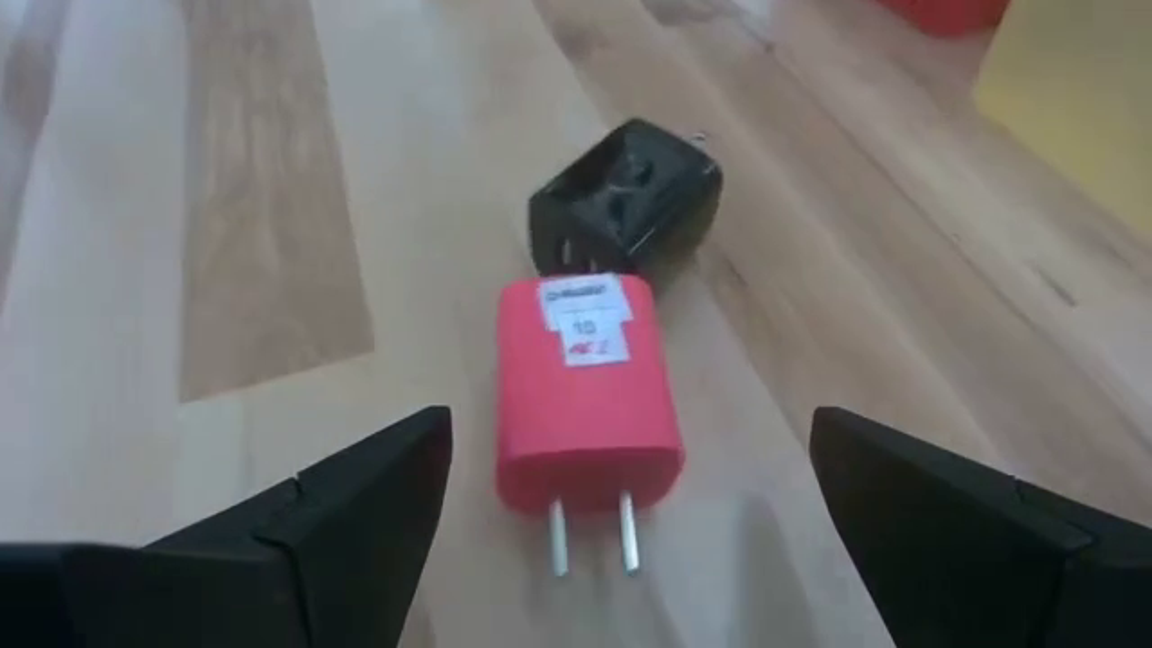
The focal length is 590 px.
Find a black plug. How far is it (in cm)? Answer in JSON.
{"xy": [627, 195], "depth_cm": 13.4}
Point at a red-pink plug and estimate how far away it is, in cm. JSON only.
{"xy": [587, 387], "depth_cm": 10.3}
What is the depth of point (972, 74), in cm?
21.9
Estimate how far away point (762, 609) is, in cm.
11.5
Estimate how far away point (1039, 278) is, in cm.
16.4
